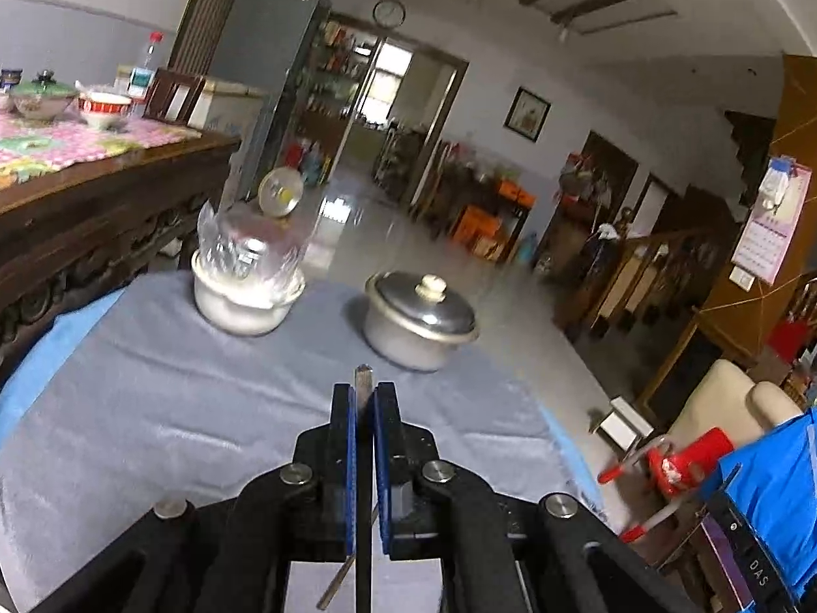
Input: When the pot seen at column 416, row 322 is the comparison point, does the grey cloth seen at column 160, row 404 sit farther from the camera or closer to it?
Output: closer
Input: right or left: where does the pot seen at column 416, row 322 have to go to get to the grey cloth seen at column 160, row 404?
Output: left
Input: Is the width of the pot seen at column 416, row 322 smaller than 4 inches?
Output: no
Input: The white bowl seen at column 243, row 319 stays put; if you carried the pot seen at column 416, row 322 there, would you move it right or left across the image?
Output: left
